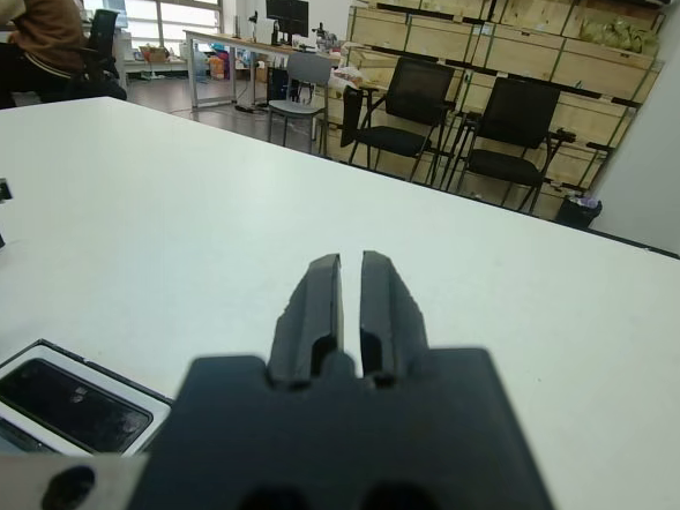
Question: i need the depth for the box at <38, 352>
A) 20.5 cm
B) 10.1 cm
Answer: A

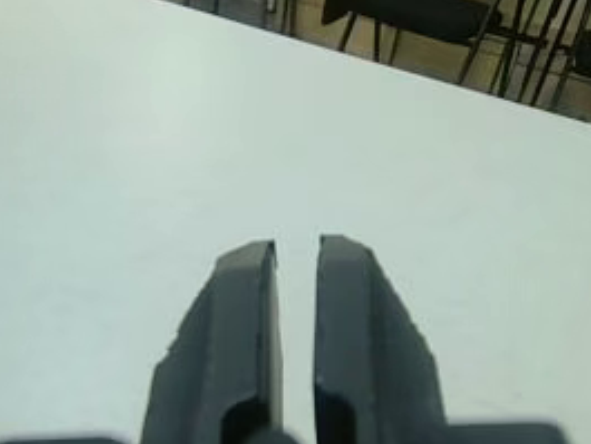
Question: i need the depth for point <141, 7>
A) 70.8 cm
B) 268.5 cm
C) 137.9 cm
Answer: A

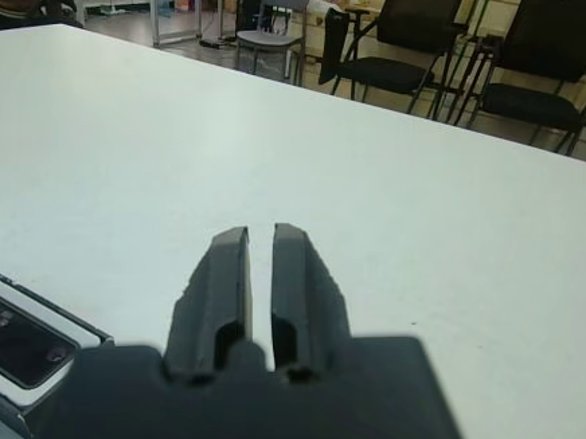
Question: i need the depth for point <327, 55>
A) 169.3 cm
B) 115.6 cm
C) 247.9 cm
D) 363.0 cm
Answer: C

